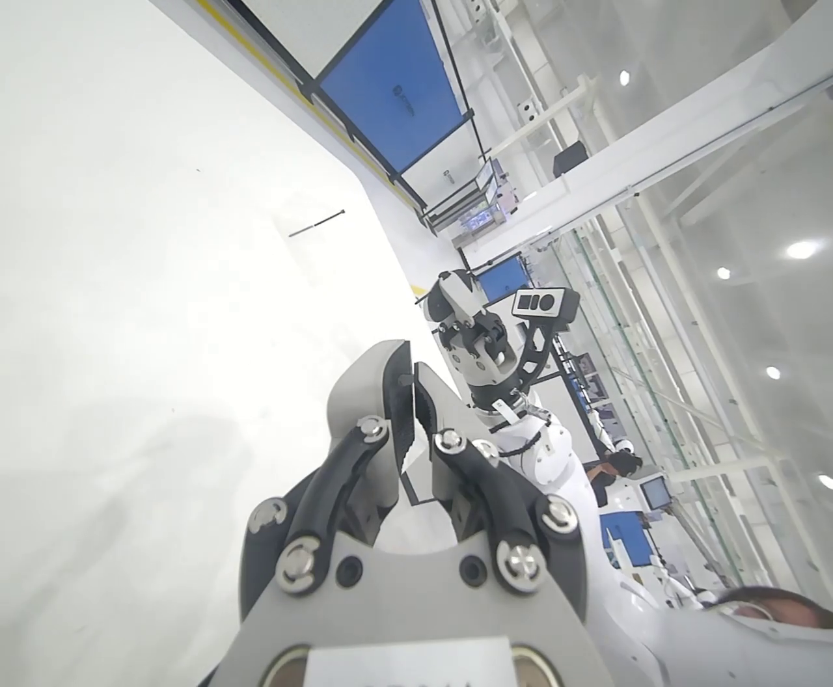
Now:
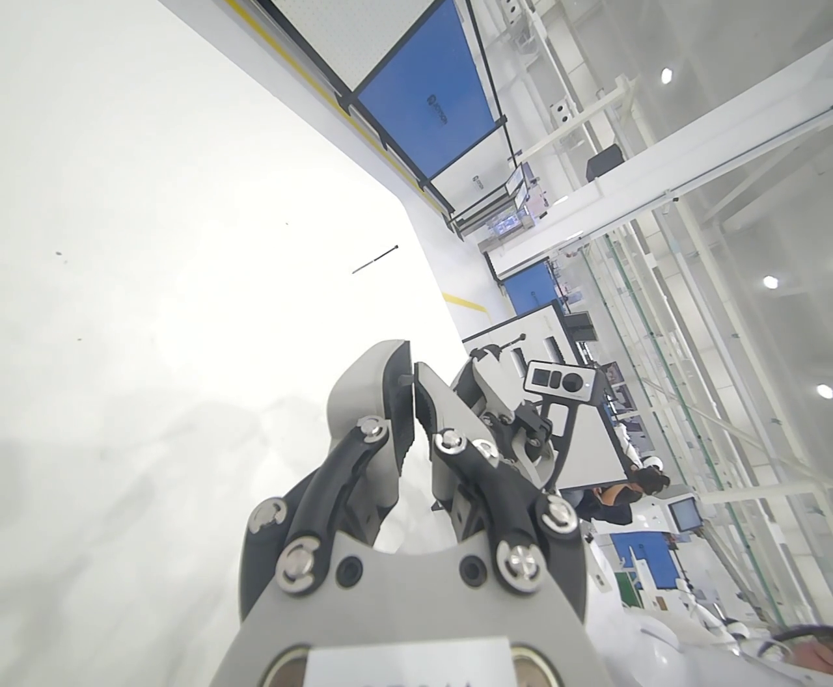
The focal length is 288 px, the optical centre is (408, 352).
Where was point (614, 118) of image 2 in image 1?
[577, 116]
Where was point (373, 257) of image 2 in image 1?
[320, 230]
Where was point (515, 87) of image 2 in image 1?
[483, 85]
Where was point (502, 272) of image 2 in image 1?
[477, 268]
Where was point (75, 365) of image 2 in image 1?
out of view
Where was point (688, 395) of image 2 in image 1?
[654, 381]
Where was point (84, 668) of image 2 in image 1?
out of view
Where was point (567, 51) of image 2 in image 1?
[531, 51]
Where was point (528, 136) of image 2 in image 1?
[497, 134]
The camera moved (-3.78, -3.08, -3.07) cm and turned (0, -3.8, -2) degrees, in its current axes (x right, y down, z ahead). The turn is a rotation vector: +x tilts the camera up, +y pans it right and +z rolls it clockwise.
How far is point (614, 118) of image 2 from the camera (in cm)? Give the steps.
Match in image 1: (577, 116)
Lens distortion: small
With the camera's turn undone = (577, 116) rotated by (0, 3.8, 2) degrees = (612, 112)
Disparity in y = 112 - 118 = -6 px, too small to triangulate
Depth ≈ 325.8 cm
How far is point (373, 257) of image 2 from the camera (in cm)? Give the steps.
Match in image 1: (320, 230)
Lens distortion: small
With the camera's turn undone = (320, 230) rotated by (0, 3.8, 2) degrees = (345, 229)
Disparity in x = 345 - 373 = -28 px
Pixels from centre = 345 - 408 = -63 px
Depth = (focal length · move right - pixels from centre · move ahead) / disparity = (288 · (-3.78) - (-63) · (-3.07)) / (-28) = (-1088.64 - 193.41) / (-28) = -1282.05 / (-28) = 45.8 cm
